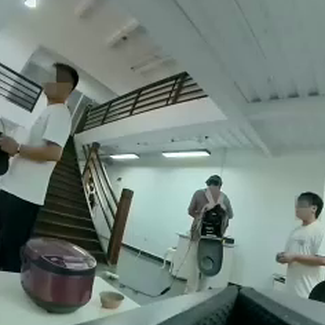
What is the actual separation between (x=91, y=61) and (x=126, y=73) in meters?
1.371

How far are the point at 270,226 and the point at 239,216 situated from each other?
0.605 metres

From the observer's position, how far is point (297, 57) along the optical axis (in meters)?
1.593

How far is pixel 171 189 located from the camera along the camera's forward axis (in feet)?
15.543

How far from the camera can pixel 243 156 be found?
3.739 meters

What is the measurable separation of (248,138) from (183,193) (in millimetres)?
1825

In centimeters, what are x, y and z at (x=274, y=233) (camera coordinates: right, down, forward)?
(170.3, 111.1, 277.2)

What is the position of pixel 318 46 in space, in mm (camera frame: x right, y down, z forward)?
(1266, -1096, 1375)

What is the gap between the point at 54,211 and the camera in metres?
3.642

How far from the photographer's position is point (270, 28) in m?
1.480

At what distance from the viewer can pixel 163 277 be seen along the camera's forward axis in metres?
3.119

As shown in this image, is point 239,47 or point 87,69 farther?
point 87,69

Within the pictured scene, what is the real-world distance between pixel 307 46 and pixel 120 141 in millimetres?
4321

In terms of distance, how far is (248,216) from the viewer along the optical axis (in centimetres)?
319.5

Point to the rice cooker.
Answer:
(60, 276)

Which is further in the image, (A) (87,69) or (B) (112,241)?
(A) (87,69)

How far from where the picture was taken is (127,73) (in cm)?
818.6

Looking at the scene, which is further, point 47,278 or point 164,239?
point 164,239
